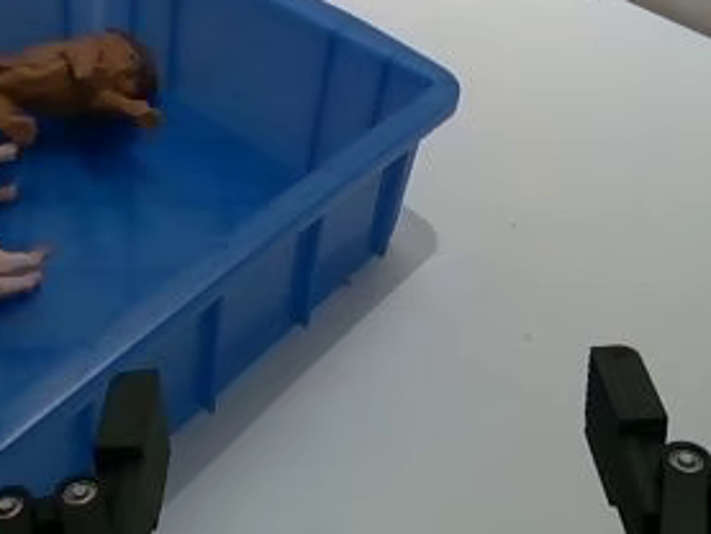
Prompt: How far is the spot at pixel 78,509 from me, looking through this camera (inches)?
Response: Approximately 5.8 inches.

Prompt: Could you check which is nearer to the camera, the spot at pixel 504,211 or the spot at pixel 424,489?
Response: The spot at pixel 424,489.

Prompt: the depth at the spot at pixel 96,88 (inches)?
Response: Approximately 14.6 inches.

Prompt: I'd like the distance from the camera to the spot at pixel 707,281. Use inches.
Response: Approximately 15.8 inches.

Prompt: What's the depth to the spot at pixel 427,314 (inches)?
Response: Approximately 14.3 inches.

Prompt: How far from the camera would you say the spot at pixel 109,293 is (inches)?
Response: Approximately 13.5 inches.

